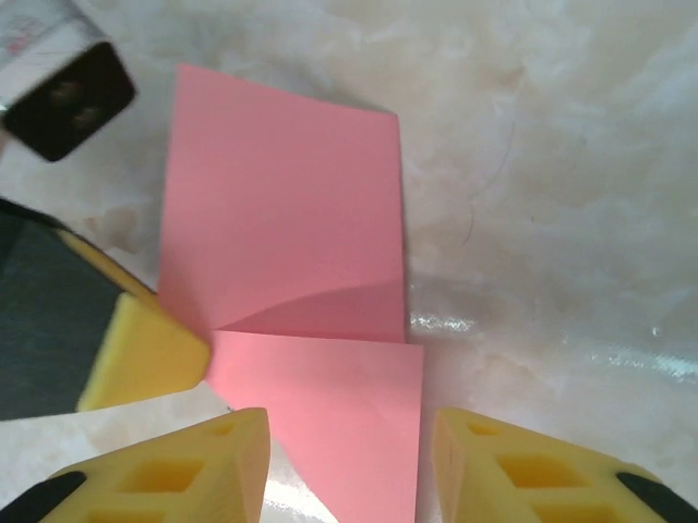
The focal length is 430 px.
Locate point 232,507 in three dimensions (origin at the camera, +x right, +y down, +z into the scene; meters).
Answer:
(-0.019, 0.039, 0.069)

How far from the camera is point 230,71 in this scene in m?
0.226

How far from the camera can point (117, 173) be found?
24.3 cm

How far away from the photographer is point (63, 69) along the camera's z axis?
0.387 ft

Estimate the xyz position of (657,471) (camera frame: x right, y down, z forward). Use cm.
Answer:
(10.8, 7.2, 14.9)

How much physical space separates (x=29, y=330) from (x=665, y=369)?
0.201 meters

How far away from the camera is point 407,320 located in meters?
0.182

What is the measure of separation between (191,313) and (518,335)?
0.416ft

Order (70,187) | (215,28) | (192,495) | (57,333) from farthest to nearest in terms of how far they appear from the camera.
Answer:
1. (70,187)
2. (215,28)
3. (57,333)
4. (192,495)

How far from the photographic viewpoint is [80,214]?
0.813 ft

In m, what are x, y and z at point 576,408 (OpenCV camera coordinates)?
(0.085, 0.053, 0.159)

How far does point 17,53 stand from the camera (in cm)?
11.5

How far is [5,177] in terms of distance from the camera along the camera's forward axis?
0.272m

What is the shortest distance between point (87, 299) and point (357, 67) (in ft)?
0.511

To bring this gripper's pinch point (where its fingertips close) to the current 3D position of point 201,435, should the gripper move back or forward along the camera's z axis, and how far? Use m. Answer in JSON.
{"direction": "back", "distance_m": 0.017}

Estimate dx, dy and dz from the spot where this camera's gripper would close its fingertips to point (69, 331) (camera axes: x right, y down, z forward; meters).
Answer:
(-0.074, -0.018, 0.018)

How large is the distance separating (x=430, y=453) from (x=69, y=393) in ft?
0.427

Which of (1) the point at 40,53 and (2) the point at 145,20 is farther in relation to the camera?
(2) the point at 145,20

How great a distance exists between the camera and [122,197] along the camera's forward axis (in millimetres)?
239

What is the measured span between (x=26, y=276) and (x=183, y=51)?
0.583 ft

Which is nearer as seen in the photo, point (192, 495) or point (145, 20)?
point (192, 495)

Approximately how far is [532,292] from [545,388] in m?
0.037

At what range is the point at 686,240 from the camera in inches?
6.07

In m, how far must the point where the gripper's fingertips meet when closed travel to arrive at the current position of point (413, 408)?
0.073

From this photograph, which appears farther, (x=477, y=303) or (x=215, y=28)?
(x=215, y=28)

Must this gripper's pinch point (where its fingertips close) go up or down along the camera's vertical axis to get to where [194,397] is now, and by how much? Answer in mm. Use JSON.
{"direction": "down", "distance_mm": 29}

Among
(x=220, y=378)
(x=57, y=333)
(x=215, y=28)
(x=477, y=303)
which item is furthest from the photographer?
(x=215, y=28)
